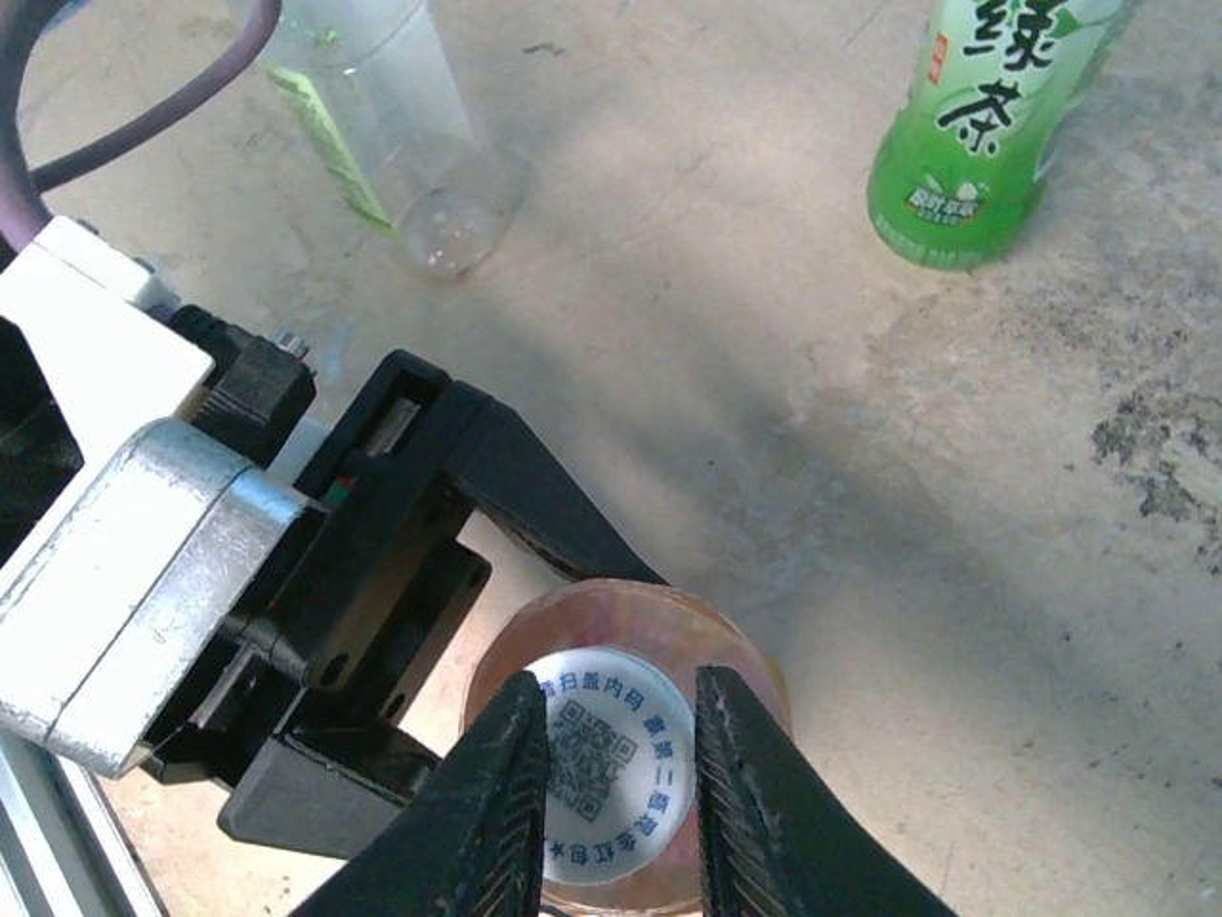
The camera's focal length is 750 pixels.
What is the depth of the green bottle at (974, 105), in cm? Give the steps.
Physical size: about 5.3 cm
Endpoints: (915, 75), (1051, 145)
Size in the image = sqrt((1051 - 915)^2 + (145 - 75)^2) = 153 px
Distance = focal length * physical size / size in the image = 750 * 5.3 / 153 = 26.0 cm
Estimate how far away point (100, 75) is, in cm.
43.6
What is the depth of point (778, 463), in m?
0.303
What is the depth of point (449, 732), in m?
0.284
